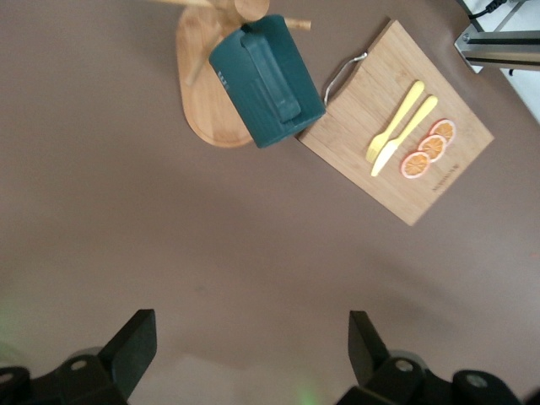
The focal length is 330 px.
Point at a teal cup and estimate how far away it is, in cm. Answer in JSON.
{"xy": [257, 63], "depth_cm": 26.2}
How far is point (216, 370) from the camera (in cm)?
78.9
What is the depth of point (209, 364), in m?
0.774
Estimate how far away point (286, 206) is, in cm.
63.0
